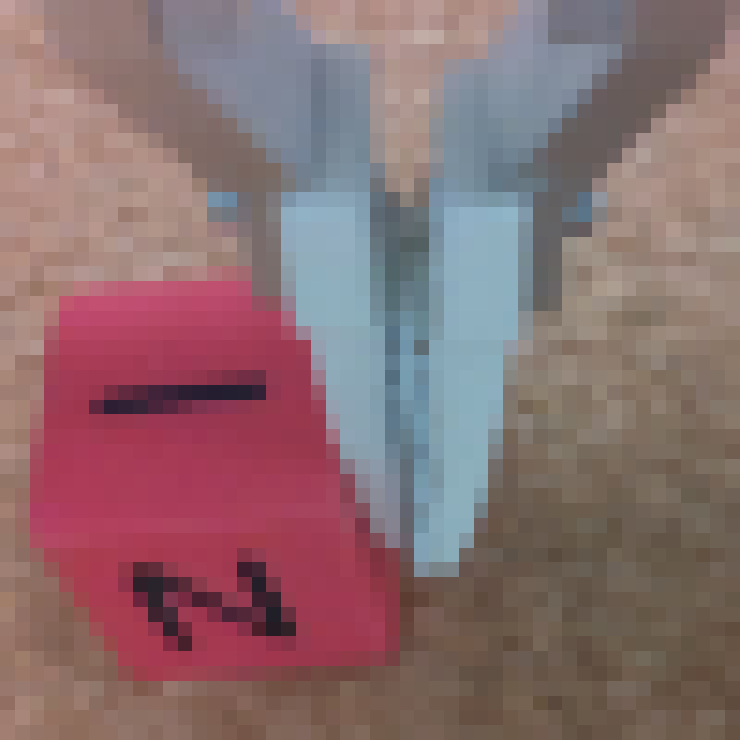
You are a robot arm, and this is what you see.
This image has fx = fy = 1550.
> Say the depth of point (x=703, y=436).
202 millimetres.
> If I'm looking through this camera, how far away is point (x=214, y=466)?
Maybe 233 millimetres.
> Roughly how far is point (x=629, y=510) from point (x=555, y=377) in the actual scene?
Straight line: 23 millimetres.
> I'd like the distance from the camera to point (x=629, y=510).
197 millimetres from the camera.
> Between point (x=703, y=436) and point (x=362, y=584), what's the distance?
~72 millimetres
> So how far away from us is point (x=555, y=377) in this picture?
The camera is 211 millimetres from point (x=555, y=377).
